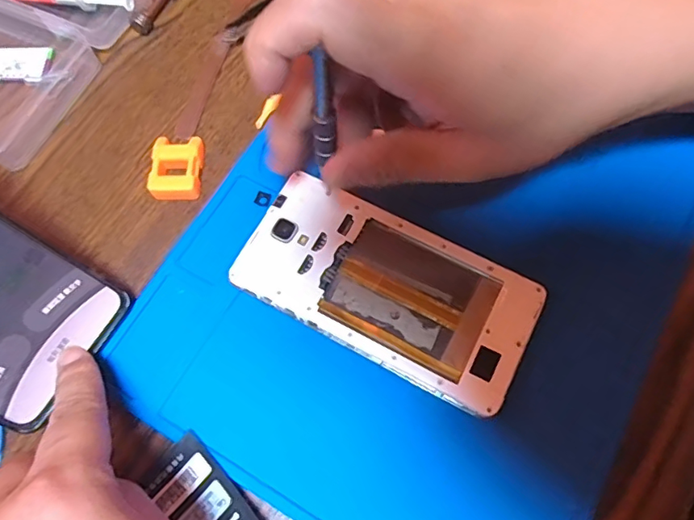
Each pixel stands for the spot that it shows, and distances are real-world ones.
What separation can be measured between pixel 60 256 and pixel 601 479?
10.25 inches

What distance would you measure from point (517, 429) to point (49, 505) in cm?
18.2

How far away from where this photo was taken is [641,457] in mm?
228

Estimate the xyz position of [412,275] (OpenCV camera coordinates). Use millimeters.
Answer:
(32, 8, 254)

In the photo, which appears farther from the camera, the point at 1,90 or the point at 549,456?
the point at 1,90

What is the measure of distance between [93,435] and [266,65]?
14.3cm

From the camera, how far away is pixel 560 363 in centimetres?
23.9

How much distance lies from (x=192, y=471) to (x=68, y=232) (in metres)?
0.141

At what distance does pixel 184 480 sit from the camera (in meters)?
0.228

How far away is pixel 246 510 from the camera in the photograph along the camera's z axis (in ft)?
0.722

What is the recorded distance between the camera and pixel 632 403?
0.237 metres

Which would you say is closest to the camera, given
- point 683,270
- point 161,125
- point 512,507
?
point 512,507

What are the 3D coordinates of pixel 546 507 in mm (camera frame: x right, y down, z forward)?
(86, 107, 223)

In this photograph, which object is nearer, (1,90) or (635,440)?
(635,440)

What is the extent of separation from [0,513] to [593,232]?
0.888 ft

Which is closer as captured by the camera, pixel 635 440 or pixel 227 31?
pixel 635 440

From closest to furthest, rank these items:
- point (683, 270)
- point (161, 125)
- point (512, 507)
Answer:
point (512, 507)
point (683, 270)
point (161, 125)

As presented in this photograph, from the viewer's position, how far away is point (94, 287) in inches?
9.60

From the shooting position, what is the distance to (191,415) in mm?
239

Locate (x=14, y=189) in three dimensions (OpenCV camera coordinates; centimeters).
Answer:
(-18.0, -3.8, 28.0)

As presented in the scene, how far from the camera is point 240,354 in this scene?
10.05 inches

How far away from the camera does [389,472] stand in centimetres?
23.4
